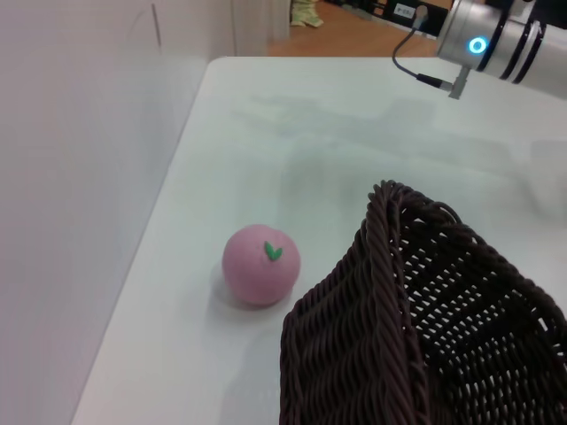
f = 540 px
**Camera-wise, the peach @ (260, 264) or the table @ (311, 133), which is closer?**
The peach.

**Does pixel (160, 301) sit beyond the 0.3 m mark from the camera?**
Yes.

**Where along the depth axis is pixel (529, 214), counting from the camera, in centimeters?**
52.9 cm.

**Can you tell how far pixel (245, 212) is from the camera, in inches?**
20.9 in.

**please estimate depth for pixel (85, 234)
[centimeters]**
39.0 cm.

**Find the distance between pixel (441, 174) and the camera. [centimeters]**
56.9 cm.

